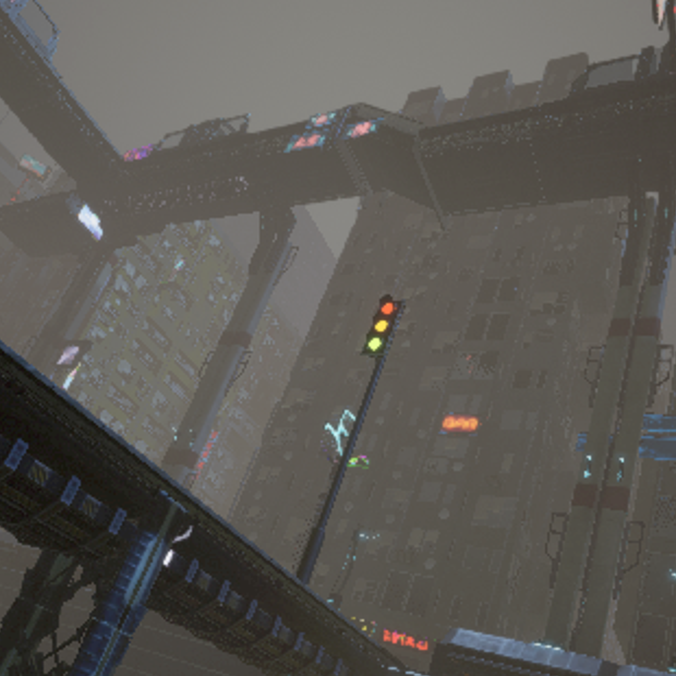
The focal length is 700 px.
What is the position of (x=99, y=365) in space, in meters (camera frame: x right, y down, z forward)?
(-24.80, 3.36, 72.60)

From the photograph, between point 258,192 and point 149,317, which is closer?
point 258,192

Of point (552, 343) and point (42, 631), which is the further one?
point (552, 343)

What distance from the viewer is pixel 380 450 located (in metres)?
42.5

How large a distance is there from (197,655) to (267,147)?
106ft

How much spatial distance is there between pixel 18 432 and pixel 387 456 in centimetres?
3280

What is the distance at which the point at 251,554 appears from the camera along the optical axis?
1715cm

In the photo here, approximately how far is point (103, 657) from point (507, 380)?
33555 mm

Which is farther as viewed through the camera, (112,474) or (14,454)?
(112,474)

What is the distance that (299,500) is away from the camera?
4406 cm

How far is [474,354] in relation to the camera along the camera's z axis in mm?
44323

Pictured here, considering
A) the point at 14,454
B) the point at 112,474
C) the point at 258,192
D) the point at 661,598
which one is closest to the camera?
the point at 14,454

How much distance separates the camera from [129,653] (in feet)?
93.1

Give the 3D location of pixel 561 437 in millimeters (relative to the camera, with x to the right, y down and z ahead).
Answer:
(14140, 6583, 44084)

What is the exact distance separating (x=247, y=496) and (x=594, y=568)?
2407 centimetres

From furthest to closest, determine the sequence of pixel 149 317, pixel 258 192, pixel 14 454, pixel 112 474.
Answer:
pixel 149 317 > pixel 258 192 > pixel 112 474 > pixel 14 454

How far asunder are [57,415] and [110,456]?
126 centimetres

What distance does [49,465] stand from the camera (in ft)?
42.7

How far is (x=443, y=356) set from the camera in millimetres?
47121

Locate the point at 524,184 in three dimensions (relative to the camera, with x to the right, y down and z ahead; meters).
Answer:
(9.77, -7.61, 39.19)

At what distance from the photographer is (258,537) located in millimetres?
41982

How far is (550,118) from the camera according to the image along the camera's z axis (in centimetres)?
3637

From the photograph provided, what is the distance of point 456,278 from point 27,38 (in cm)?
3205
